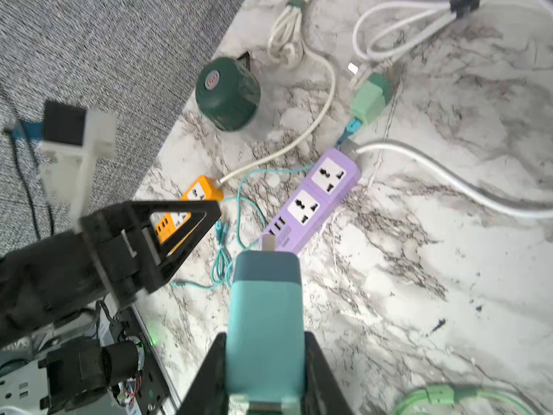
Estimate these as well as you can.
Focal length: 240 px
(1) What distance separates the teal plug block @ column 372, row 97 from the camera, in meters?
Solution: 0.295 m
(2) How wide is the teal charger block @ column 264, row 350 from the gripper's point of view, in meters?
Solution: 0.025 m
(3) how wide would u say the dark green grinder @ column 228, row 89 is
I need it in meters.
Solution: 0.090 m
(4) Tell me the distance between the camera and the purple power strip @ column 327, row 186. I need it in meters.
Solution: 0.312 m
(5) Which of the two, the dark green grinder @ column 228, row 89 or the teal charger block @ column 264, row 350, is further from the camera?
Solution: The dark green grinder
